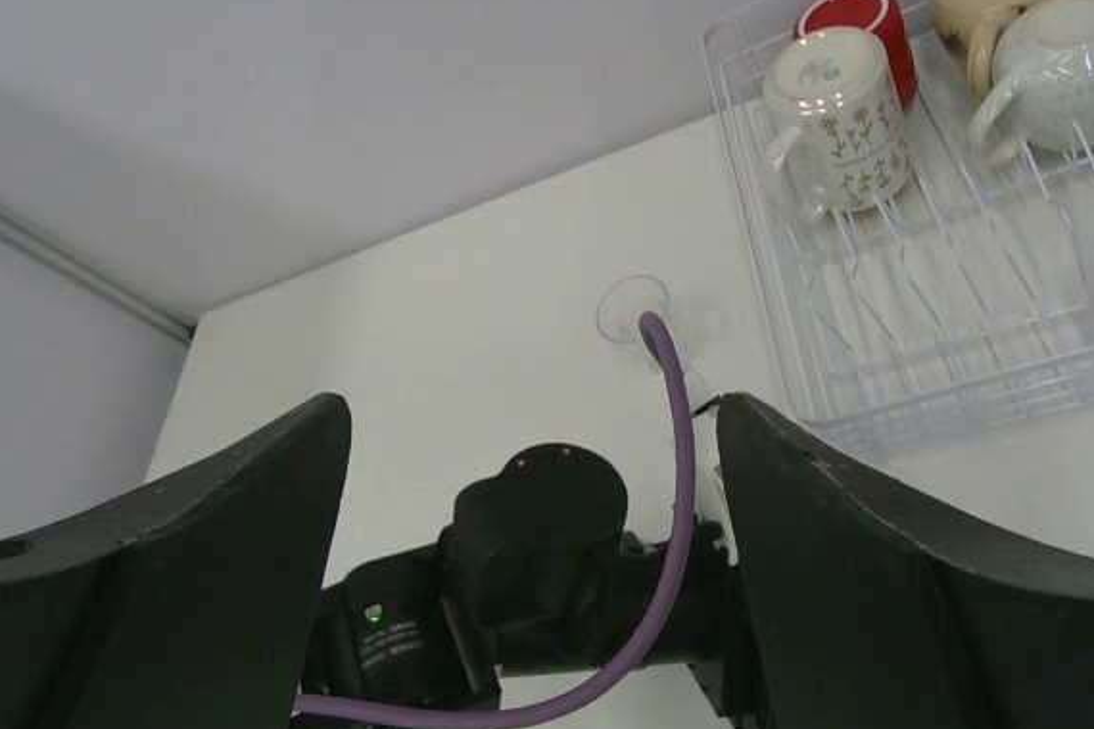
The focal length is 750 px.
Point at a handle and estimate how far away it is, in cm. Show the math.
Pixel: (983, 37)
Endpoints: (971, 88), (996, 14)
Span in the image = sqrt((996 - 971)^2 + (88 - 14)^2) = 78 px
Actual span: about 5.4 cm
Depth = focal length * actual span / span in the image = 750 * 5.4 / 78 = 51.9 cm
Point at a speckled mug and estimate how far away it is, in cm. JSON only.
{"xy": [1085, 50], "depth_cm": 47.3}
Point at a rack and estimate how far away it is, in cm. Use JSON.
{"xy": [941, 313], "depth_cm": 54.5}
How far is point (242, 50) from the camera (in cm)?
73.0
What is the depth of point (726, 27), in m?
0.70
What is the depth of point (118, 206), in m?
0.92
